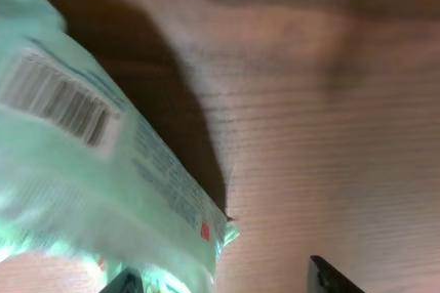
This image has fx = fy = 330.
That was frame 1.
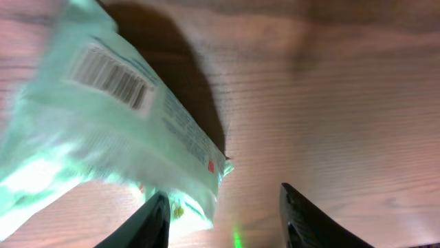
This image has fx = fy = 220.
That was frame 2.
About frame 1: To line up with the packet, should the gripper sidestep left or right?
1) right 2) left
2)
